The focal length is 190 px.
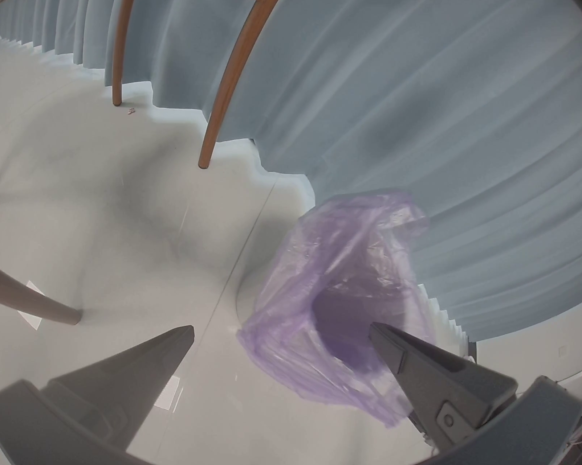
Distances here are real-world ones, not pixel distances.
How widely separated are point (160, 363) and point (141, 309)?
0.283m

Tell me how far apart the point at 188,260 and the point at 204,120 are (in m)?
0.436

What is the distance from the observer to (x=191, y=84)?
359 mm

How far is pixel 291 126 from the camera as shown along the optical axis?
40.8 centimetres

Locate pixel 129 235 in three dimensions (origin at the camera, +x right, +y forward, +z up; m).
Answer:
(-0.299, 0.277, -0.004)

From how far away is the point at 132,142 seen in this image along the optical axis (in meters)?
0.338

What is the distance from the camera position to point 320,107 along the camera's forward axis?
1.127 feet

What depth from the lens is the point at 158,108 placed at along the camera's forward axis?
40.9 centimetres

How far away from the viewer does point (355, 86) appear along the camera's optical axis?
1.007 feet

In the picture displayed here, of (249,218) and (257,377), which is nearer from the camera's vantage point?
(257,377)

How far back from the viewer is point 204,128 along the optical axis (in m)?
0.477

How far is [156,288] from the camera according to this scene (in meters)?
0.274

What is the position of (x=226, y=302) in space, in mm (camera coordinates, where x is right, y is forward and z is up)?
(-125, 341, -137)

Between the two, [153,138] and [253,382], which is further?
[153,138]

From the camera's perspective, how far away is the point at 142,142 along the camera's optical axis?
353 mm

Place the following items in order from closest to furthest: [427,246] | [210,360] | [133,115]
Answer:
1. [210,360]
2. [133,115]
3. [427,246]

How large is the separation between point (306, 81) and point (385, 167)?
0.863 feet

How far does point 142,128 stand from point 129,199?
223 mm

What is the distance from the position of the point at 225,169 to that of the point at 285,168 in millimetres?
167

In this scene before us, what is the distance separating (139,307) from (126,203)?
205 mm

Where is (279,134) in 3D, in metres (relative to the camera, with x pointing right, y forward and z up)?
(-0.027, 0.443, 0.248)

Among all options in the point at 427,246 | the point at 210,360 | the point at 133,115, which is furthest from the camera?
the point at 427,246

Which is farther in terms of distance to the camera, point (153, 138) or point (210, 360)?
point (153, 138)
